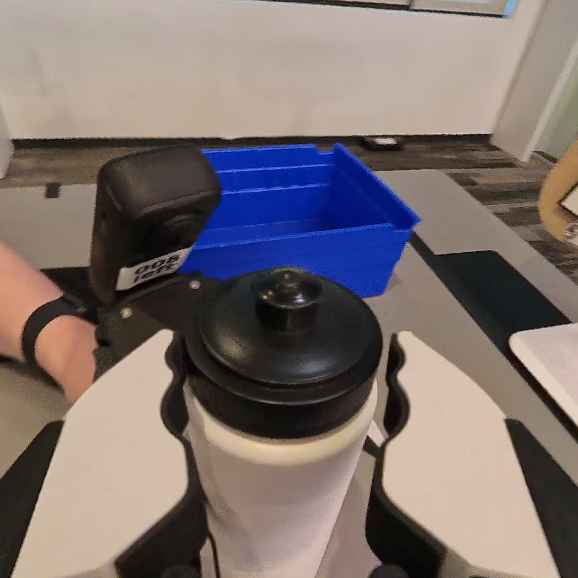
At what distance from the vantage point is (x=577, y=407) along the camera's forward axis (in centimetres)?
36.5

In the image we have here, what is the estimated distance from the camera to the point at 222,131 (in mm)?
2885

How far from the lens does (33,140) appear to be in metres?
2.618

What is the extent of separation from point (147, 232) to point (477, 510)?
14.4cm

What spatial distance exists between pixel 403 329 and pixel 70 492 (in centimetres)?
41.5

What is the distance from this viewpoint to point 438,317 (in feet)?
1.529

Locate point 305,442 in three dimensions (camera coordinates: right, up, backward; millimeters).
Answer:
(5, -49, -121)

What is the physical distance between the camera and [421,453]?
0.077 meters

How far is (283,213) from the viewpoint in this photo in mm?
603

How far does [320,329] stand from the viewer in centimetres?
12.7

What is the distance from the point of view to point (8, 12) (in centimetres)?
229.2

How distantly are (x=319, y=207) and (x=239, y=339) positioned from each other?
1.680ft

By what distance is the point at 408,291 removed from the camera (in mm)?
502

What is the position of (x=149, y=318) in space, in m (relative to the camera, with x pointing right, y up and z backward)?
(-0.072, -0.018, -0.210)

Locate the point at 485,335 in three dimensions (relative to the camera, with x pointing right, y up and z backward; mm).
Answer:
(220, -57, -447)
